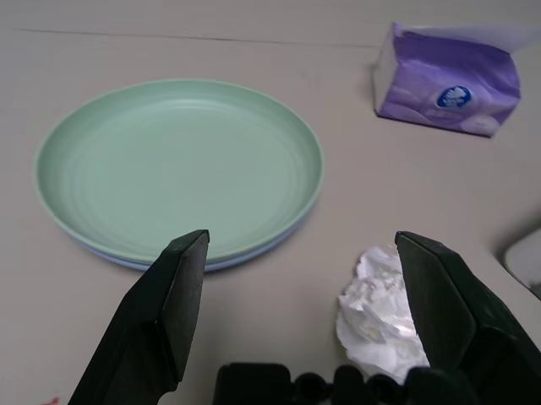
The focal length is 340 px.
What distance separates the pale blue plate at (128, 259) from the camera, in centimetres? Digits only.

17.8

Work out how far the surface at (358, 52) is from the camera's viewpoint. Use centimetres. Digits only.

41.5

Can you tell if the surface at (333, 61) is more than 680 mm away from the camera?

No

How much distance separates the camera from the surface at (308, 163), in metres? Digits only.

0.242

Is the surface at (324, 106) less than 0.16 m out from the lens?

No

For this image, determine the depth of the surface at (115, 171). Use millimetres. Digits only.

231

